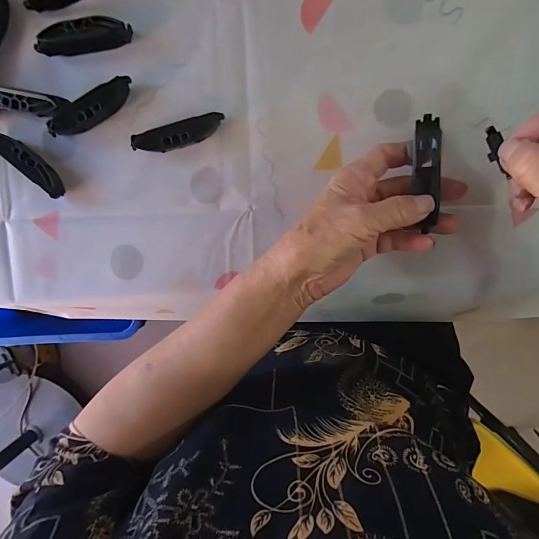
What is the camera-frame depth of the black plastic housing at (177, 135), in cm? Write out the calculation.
Edge pixels: (131, 146), (224, 118)
Real span across the line of sight ≈ 8.4 cm
Span in the image = √((224 - 131)² + (146 - 118)²) = 97 px
Focal length ≈ 360 px
Distance = focal length · real span / span in the image = 360 · 8.4 / 97 = 31.2 cm
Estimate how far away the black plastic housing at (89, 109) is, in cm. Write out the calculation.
Edge pixels: (48, 131), (131, 82)
Real span across the line of sight ≈ 8.3 cm
Span in the image = √((131 - 48)² + (131 - 82)²) = 96 px
Distance = focal length · real span / span in the image = 360 · 8.3 / 96 = 31.1 cm
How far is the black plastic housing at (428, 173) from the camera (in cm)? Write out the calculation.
Edge pixels: (427, 113), (425, 233)
Real span across the line of sight ≈ 8.8 cm
Span in the image = √((427 - 425)² + (233 - 113)²) = 120 px
Distance = focal length · real span / span in the image = 360 · 8.8 / 120 = 26.4 cm
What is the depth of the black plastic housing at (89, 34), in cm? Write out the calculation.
Edge pixels: (34, 44), (132, 28)
Real span across the line of sight ≈ 8.3 cm
Span in the image = √((132 - 34)² + (44 - 28)²) = 99 px
Distance = focal length · real span / span in the image = 360 · 8.3 / 99 = 30.2 cm
